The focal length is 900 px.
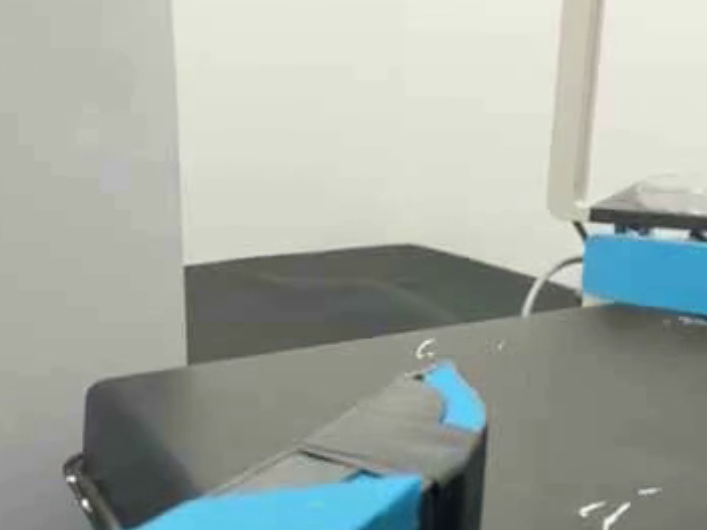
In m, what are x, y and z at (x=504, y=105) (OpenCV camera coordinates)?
(0.215, -0.227, 1.304)

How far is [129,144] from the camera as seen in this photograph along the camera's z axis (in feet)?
1.523

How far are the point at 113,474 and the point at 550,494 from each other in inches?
7.63

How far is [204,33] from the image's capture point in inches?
49.14

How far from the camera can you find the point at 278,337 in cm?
93.2

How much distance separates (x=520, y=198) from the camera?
4.263 feet

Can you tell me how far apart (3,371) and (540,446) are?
25.9 centimetres

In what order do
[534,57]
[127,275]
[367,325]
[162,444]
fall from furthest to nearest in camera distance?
[534,57] > [367,325] > [127,275] > [162,444]

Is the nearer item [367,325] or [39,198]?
[39,198]

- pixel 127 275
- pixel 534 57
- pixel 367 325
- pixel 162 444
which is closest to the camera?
pixel 162 444

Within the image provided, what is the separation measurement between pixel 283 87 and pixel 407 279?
356 mm

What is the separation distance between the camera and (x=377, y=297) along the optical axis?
1.109 meters

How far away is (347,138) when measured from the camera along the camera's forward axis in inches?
55.79

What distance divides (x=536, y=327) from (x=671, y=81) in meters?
0.643

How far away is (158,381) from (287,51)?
969mm

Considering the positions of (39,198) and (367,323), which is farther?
(367,323)

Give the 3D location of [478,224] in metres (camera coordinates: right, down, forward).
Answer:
(0.188, -0.060, 1.365)

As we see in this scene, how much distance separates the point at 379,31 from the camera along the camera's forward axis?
141.4 centimetres

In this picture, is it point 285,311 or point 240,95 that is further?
point 240,95

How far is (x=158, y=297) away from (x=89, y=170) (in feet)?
0.264

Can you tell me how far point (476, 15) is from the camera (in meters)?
1.323

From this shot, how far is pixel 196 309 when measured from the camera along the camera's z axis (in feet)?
3.452

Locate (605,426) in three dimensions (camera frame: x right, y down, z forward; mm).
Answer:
(107, 69, 388)
